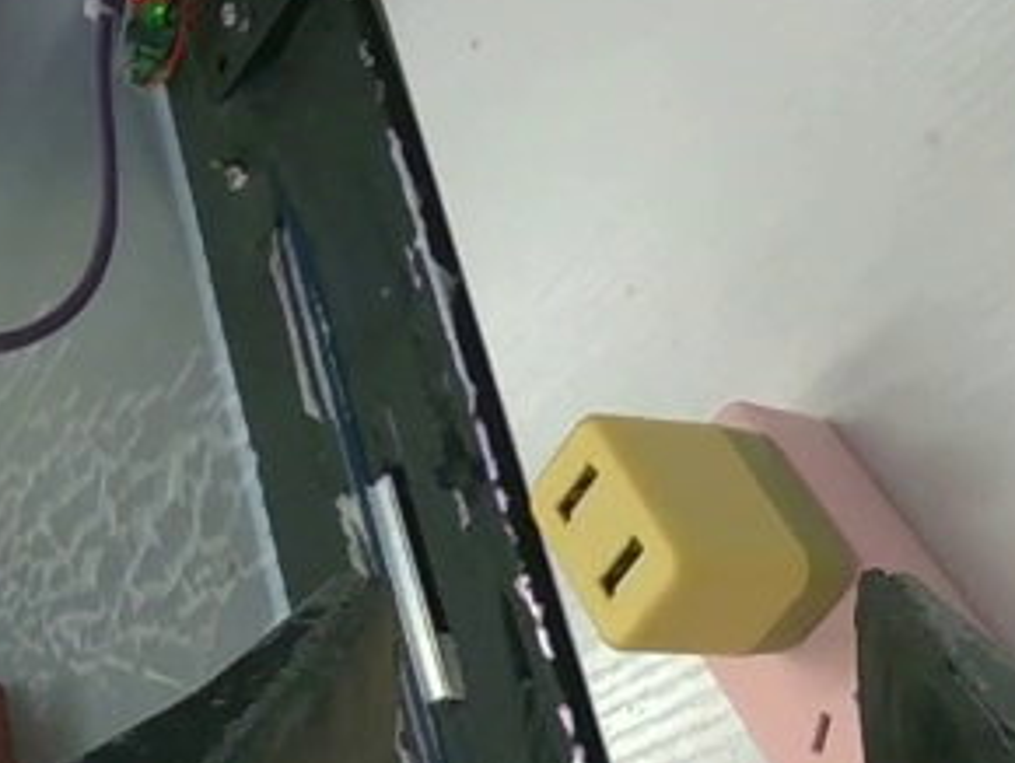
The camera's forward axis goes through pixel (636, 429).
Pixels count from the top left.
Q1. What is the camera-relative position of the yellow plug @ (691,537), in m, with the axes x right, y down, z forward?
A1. 0.009, 0.018, 0.256

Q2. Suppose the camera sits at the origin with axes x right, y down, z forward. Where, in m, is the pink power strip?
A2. 0.030, 0.049, 0.287

